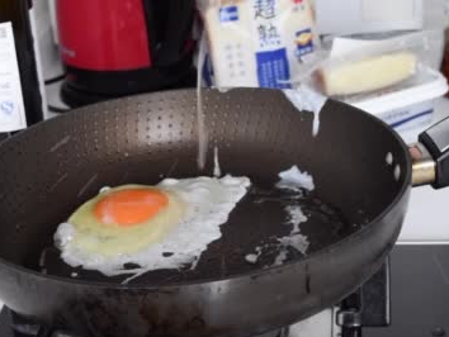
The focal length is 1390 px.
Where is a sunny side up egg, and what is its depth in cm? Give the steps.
Pixel: (149, 223)
Endpoints: (60, 248), (245, 193)
Size in the image = √((245 − 60)² + (248 − 193)²) = 193 px
Real size ≈ 12.6 cm
Depth = focal length × real size ÷ size in the image = 1390 × 12.6 ÷ 193 = 90.7 cm
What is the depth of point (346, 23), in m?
1.22
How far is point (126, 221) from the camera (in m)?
0.90
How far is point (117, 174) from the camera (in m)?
0.97
